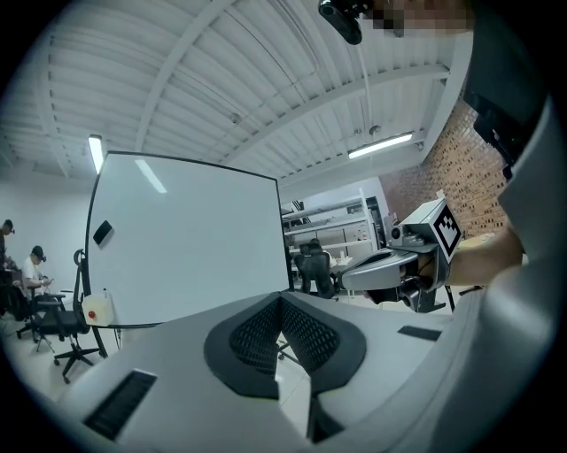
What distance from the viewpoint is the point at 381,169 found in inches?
100.19

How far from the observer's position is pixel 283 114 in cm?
159.6

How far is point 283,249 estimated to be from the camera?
0.98 metres

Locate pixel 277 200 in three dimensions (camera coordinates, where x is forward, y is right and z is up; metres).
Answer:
(1.060, -0.011, 0.164)

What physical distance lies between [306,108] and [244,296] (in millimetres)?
2119

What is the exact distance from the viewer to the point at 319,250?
167.6 cm

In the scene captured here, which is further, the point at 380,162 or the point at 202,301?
the point at 380,162

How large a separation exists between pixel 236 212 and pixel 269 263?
1.318 feet

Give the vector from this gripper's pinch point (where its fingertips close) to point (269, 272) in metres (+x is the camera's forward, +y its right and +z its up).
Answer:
(0.749, -0.070, -0.292)

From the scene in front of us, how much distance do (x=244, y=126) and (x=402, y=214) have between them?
6.25 metres

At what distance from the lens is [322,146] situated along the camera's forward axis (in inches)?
92.99

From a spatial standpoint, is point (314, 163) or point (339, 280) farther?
point (314, 163)

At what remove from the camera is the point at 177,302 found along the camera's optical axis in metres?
0.49

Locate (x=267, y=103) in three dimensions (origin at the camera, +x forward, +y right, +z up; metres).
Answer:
(1.390, -0.142, 1.527)

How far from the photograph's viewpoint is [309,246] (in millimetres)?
1714

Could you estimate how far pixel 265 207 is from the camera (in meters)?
0.97

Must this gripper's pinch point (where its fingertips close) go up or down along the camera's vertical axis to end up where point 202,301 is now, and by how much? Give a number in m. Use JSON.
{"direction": "down", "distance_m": 0.357}

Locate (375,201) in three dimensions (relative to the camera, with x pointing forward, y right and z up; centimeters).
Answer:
(677.3, 561.4, 114.0)

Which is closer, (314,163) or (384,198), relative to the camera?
(314,163)

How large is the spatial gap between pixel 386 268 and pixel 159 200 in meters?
0.85

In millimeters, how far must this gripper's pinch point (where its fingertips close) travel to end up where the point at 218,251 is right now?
680

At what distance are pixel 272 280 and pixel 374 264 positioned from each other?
811 millimetres

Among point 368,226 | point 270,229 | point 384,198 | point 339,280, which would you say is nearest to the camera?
point 339,280

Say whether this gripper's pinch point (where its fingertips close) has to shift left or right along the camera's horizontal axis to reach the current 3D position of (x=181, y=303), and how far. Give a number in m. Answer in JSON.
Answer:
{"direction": "left", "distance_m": 0.480}

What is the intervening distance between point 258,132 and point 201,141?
36.83 inches

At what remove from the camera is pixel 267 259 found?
0.87m

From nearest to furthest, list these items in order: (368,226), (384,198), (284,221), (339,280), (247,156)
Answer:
(339,280) < (368,226) < (247,156) < (284,221) < (384,198)
